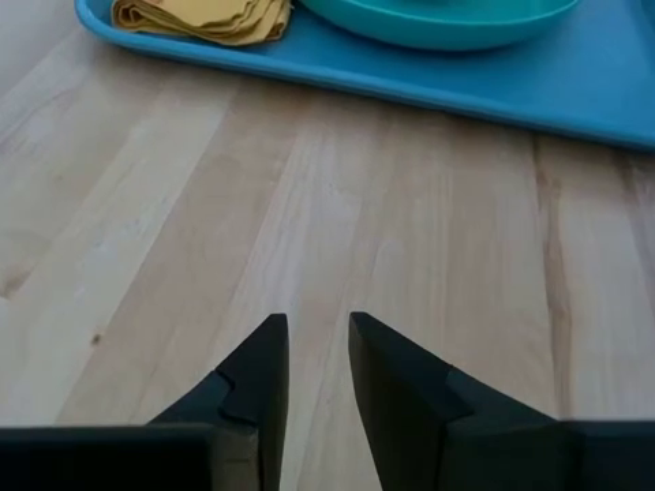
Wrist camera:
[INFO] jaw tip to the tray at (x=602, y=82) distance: 32.7 centimetres
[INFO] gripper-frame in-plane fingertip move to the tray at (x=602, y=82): right: 22.0 centimetres / up: 6.2 centimetres
